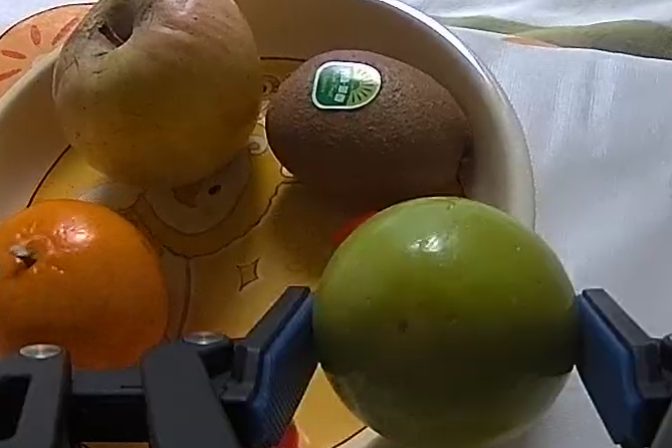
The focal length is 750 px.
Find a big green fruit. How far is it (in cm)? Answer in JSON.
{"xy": [444, 321], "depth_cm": 11.7}
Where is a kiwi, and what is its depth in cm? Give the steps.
Location: (371, 122)
Endpoints: (264, 122), (474, 141)
Size in the image = √((474 - 264)² + (141 - 122)²) = 211 px
True size ≈ 6.6 cm
Distance from the camera = focal length × true size / size in the image = 750 × 6.6 / 211 = 23.5 cm
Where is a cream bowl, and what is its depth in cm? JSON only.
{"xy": [511, 132], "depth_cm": 22.4}
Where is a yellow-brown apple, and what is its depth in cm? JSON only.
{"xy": [161, 78], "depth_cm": 21.0}
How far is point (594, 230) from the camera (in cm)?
24.1
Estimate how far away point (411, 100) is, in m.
0.228
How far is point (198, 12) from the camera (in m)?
0.221
